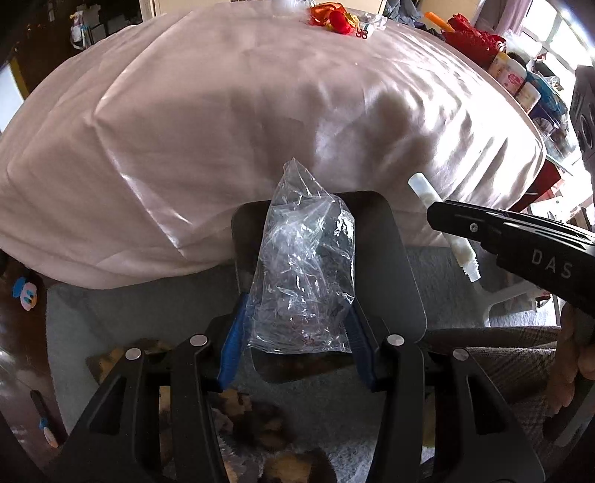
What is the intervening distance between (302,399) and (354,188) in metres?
0.38

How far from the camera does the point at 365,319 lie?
0.09 meters

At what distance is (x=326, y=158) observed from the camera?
0.19 metres

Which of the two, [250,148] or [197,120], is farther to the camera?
[250,148]

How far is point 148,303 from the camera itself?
0.39 metres

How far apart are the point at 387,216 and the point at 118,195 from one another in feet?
0.95

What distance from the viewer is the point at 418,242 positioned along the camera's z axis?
15.12 inches

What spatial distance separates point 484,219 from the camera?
0.293 ft

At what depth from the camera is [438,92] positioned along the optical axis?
5.65 inches

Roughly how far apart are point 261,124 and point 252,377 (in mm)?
405

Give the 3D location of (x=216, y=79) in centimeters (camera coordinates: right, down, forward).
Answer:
(-5.0, -9.9, 11.0)

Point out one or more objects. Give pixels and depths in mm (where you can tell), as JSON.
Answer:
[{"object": "grey fuzzy rug", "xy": [111, 316], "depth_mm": 364}, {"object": "crumpled clear plastic bag", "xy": [301, 268]}]

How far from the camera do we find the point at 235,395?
31.6 cm

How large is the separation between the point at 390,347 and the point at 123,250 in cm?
29.5

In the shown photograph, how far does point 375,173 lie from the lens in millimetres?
224

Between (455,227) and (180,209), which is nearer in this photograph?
(455,227)

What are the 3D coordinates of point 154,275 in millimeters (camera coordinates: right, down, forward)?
(-211, 54, 287)

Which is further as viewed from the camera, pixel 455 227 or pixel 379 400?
pixel 379 400
